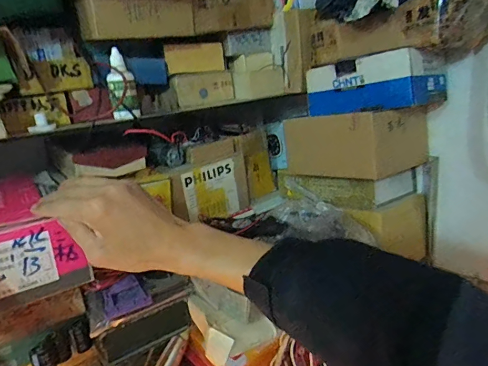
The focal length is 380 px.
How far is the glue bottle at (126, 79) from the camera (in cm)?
51.5
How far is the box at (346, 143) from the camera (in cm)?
62.1
